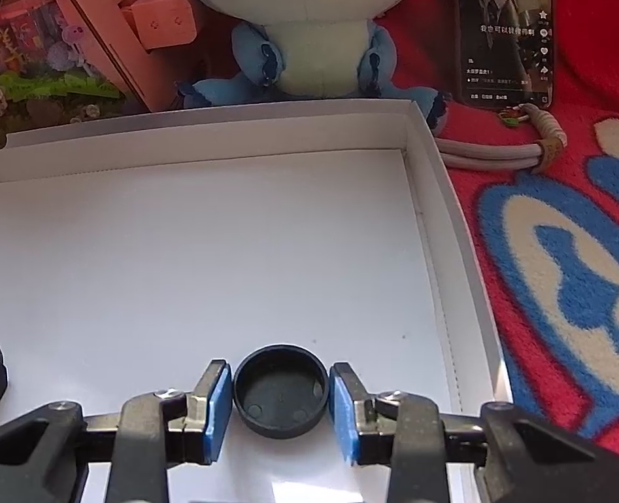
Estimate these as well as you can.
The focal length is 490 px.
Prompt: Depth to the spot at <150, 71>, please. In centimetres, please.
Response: Somewhere near 28.5 centimetres.

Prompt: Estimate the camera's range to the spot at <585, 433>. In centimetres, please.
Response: Around 15.1 centimetres.

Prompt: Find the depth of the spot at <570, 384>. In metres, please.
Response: Looks like 0.166 metres.

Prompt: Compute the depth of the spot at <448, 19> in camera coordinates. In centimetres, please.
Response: Looks like 30.3 centimetres.

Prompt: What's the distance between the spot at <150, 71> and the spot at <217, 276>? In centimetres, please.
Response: Estimated: 15.7 centimetres.

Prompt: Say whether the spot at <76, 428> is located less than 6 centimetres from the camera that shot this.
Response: No.

